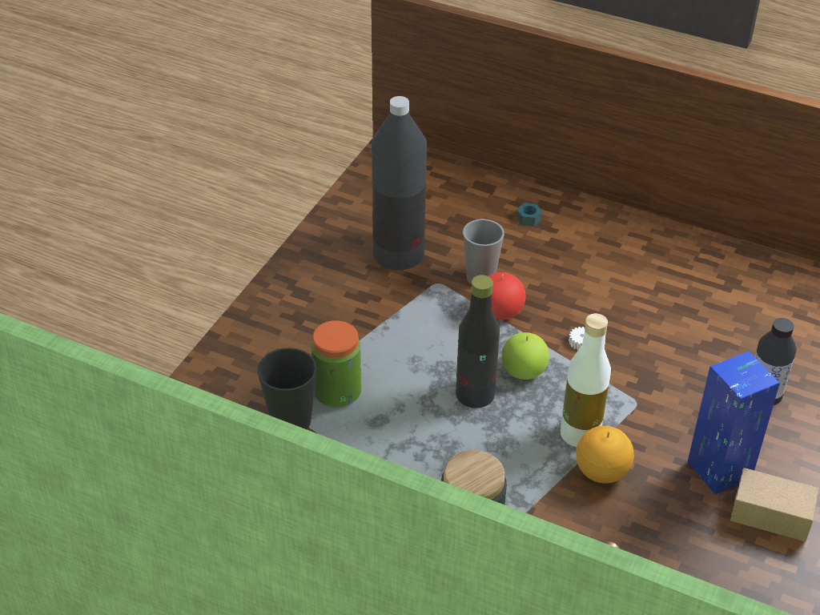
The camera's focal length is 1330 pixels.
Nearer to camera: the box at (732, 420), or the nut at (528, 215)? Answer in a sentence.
It's the box.
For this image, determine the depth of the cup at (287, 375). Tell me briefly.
198 cm from the camera.
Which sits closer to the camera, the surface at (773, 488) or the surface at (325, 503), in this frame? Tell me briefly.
Closer: the surface at (325, 503)
